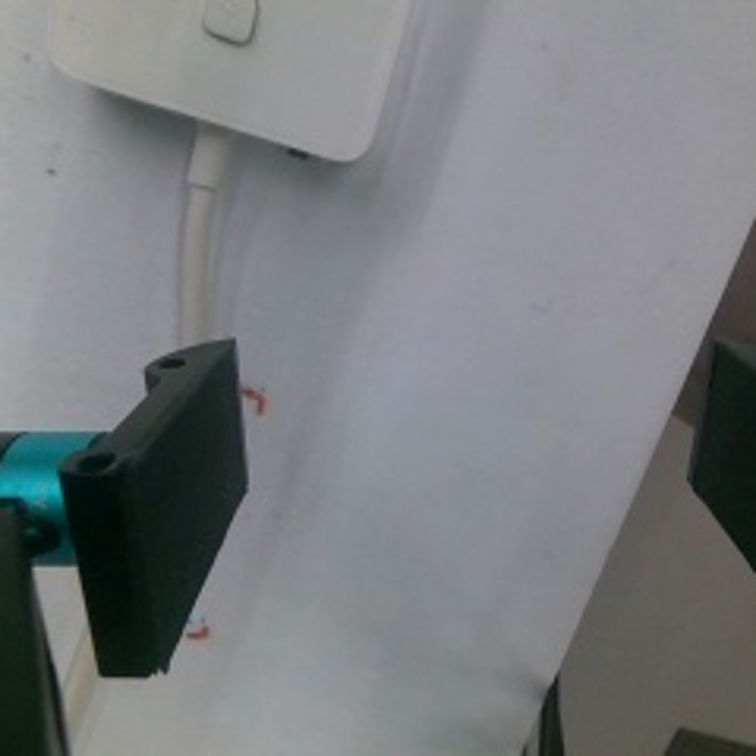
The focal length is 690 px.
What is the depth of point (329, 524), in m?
0.25
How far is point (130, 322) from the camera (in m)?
0.22
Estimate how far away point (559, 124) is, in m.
0.22
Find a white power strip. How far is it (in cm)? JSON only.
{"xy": [272, 67], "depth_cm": 17.7}
